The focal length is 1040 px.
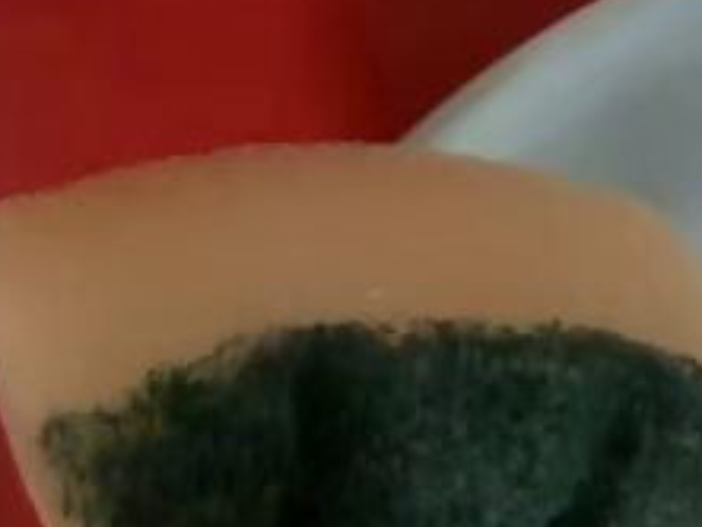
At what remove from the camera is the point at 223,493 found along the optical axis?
0.074 m

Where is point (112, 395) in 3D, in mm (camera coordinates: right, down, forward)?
(-17, 10, 75)

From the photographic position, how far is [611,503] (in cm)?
8.3

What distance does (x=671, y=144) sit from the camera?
124 mm

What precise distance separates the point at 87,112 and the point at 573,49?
0.056 meters

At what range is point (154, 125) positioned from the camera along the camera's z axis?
0.120 meters

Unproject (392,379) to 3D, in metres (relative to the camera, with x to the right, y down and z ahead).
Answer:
(0.003, 0.008, 0.074)

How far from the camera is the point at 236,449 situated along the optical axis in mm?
74

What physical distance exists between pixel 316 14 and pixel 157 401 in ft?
0.198

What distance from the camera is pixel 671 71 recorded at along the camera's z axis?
0.122m

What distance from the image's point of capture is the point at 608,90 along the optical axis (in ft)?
0.401

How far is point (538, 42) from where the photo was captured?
12.2cm

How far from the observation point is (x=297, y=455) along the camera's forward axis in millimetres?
75

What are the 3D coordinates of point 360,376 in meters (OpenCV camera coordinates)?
(0.001, 0.008, 0.075)

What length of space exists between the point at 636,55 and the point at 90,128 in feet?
0.208

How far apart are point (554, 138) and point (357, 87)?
24mm
